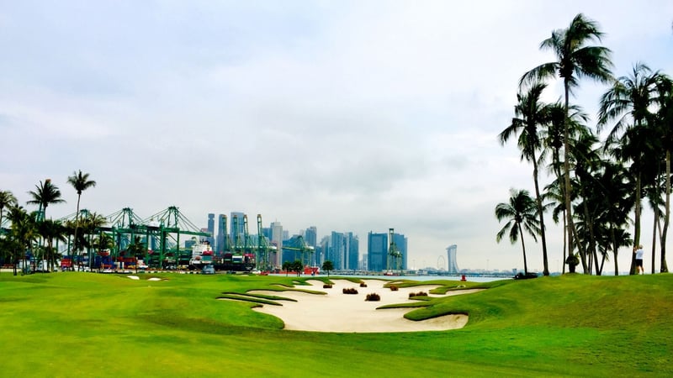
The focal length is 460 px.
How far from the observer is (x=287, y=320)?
3036cm

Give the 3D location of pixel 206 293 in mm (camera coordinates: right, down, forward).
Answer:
(-10684, 8609, 37625)

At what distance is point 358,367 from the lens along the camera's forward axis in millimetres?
12711

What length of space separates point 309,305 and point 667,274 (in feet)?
88.1

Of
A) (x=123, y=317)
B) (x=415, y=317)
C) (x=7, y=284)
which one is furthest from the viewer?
(x=7, y=284)

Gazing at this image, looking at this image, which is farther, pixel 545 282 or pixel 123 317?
pixel 545 282

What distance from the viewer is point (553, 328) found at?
66.5ft

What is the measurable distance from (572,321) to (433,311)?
9.74 m

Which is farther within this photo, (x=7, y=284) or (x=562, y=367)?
(x=7, y=284)

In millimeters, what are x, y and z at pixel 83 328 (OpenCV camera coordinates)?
(-10002, 5542, 18109)

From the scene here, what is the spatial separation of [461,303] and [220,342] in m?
18.9

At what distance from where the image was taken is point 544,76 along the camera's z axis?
143 feet

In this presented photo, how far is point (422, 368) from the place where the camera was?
13070 millimetres

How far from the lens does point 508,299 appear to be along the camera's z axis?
2906cm

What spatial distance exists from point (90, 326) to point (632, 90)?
47.7m

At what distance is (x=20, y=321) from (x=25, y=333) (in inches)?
159

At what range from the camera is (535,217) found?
7188 centimetres

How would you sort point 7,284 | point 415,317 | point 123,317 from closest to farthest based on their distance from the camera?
point 123,317
point 415,317
point 7,284

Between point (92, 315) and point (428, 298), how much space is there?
98.8 feet

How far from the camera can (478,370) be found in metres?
13.4

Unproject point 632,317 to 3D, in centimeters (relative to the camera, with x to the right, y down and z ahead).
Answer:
(1287, 562, 1992)

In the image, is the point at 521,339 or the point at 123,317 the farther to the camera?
the point at 123,317

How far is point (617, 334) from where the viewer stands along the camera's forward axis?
17906mm
